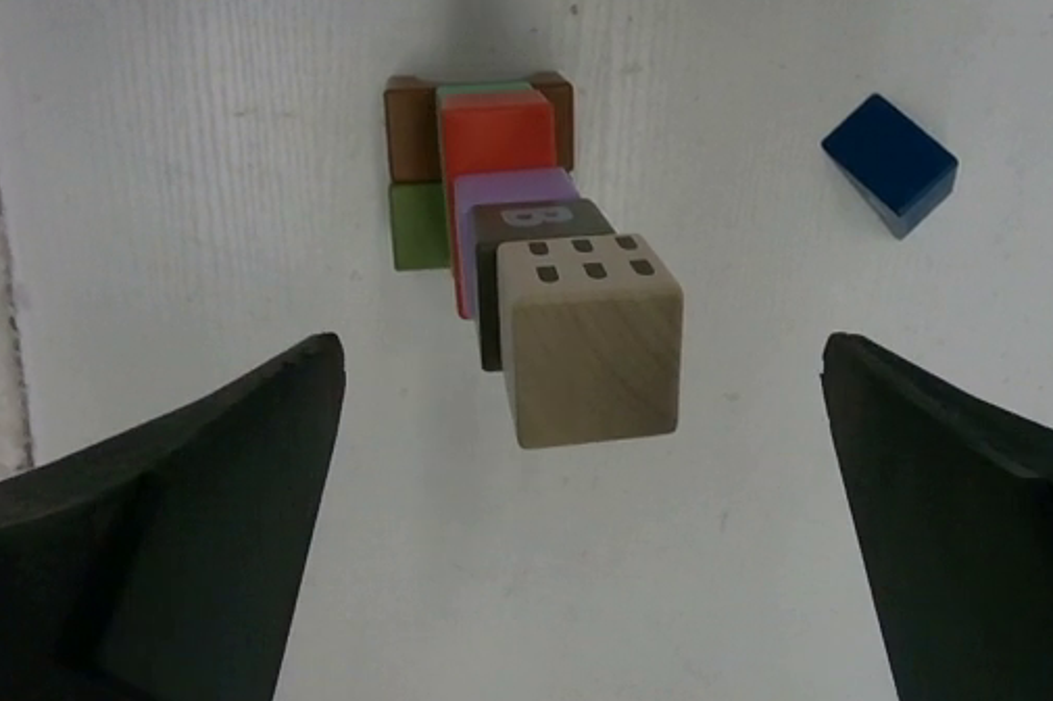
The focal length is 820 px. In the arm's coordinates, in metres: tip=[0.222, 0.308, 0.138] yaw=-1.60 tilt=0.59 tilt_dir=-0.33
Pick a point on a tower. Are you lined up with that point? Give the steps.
Tower: pixel (541, 238)
Going straight down, the gripper lands at: (588, 330)
Gap right in the picture: about -0.005 m
Gap up in the picture: about 0.010 m
Picture right, in the arm's axes = (cos(yaw), sin(yaw)) = (cos(-1.60), sin(-1.60)) = (-0.029, -1.000)
Picture up, in the arm's axes = (-sin(yaw), cos(yaw)) = (1.000, -0.029)
Move = gap right * picture right + gap up * picture up = -0.005 * (-0.029, -1.000) + 0.010 * (1.000, -0.029) = (0.010, 0.005) m
New position = tip + move = (0.222, 0.308) + (0.010, 0.005) = (0.232, 0.313) m
Length of the move = sqrt(0.010^2 + 0.005^2) = 0.011 m
Lined up (within 0.02 m)? 0.011 < 0.02, so yes
